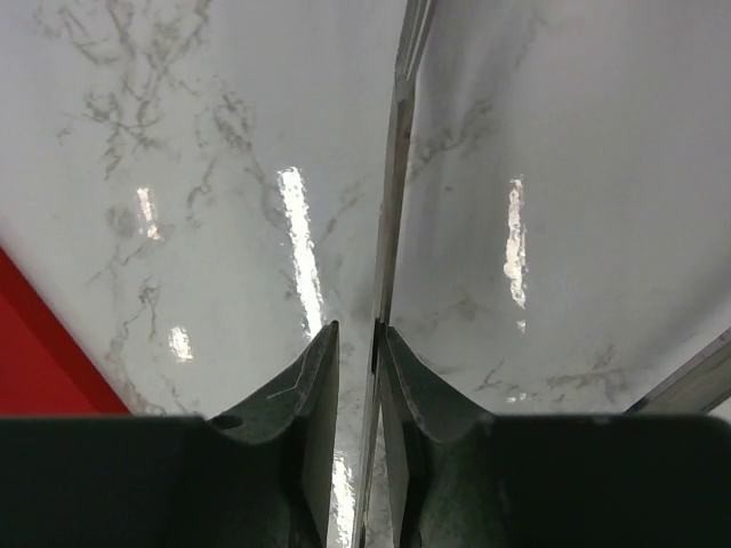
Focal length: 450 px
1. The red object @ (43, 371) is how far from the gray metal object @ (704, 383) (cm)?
25.8
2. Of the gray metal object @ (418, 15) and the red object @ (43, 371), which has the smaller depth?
gray metal object
